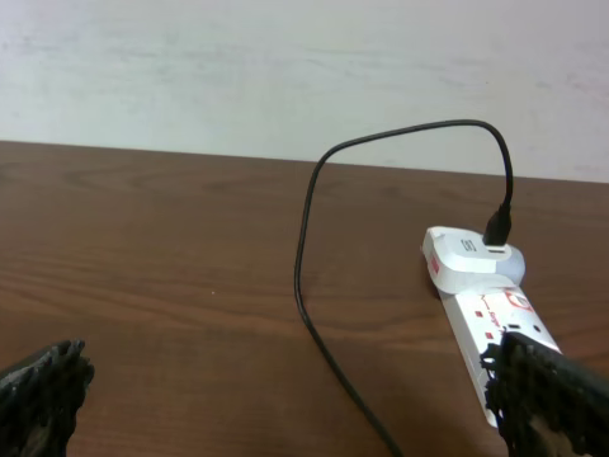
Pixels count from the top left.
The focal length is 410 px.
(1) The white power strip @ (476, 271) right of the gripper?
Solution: yes
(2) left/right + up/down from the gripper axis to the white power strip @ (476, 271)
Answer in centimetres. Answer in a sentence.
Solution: It's 15.2cm to the right and 9.3cm down.
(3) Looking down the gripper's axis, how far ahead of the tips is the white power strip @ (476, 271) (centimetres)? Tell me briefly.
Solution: 20.5cm ahead.
